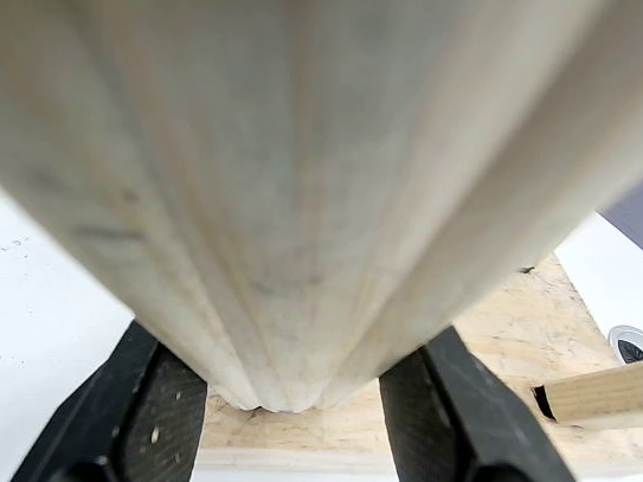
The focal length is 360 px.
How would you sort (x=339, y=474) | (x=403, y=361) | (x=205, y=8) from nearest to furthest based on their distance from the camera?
(x=205, y=8), (x=403, y=361), (x=339, y=474)

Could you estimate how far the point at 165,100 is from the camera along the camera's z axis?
44mm

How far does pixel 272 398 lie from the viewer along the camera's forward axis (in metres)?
0.083

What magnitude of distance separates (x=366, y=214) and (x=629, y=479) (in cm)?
20.3

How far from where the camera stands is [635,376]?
137mm

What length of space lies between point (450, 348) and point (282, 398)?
41mm

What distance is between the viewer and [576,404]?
147 millimetres

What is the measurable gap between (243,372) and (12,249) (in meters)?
0.148

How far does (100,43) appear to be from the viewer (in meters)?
0.042

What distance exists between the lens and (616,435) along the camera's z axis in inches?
6.29

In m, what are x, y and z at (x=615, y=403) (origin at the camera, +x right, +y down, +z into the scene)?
(0.111, 0.062, 0.138)

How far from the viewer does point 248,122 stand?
0.045 meters

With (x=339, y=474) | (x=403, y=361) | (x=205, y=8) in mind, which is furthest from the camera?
(x=339, y=474)

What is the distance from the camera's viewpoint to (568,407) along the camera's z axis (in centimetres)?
14.8

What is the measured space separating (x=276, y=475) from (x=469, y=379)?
8.6cm

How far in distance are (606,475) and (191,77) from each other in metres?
0.213

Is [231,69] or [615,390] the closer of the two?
[231,69]

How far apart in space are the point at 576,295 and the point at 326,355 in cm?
20.6

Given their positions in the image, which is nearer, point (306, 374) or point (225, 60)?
point (225, 60)

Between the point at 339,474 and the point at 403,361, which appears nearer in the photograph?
the point at 403,361

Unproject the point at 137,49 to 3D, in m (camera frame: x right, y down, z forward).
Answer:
(-0.021, -0.022, 0.043)

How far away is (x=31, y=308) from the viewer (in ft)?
0.450

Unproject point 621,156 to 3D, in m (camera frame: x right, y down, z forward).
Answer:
(0.038, -0.011, 0.050)
